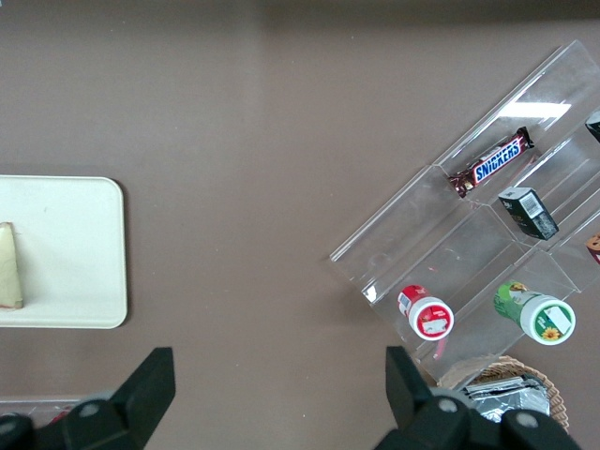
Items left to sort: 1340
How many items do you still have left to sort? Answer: I have 1340 items left to sort.
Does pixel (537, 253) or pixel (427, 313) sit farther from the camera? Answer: pixel (537, 253)
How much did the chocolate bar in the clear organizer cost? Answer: I can't tell its price from the photo.
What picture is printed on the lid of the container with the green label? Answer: There is a sunflower printed on it.
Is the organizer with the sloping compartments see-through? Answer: Yes, it's clear.
